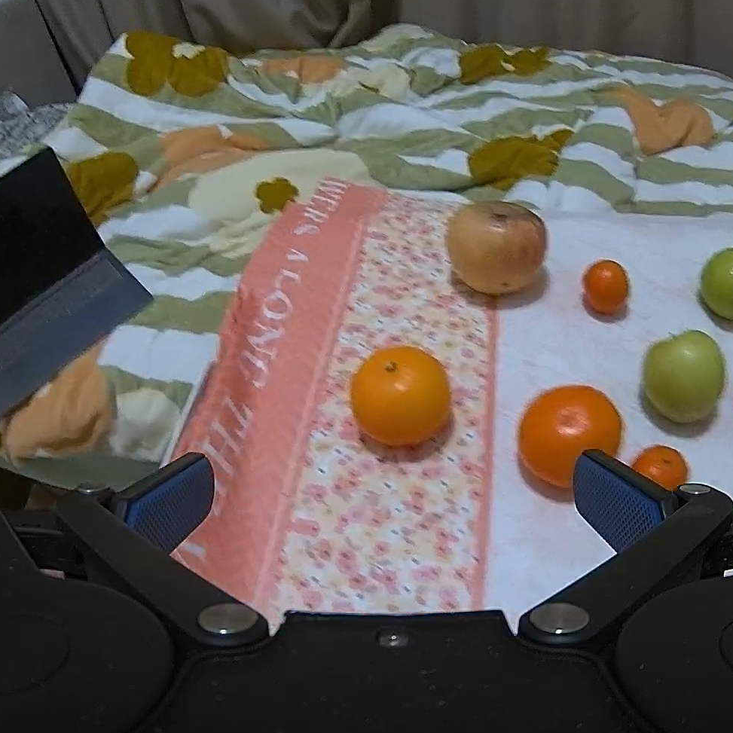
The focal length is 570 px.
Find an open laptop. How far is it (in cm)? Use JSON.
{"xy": [25, 288], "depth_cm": 75.8}
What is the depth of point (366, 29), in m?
1.346
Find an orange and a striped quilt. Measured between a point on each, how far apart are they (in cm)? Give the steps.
Orange: at (401, 396), depth ≈ 30.2 cm
Striped quilt: at (395, 120), depth ≈ 96.6 cm
Difference across the image ≈ 41.1 cm
Depth difference = 96.6 - 30.2 = 66.4 cm
Total distance = √(difference across the image² + depth difference²) = √(41.1² + 66.4²) = 78.1 cm
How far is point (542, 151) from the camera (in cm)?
84.5
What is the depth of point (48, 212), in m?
0.761
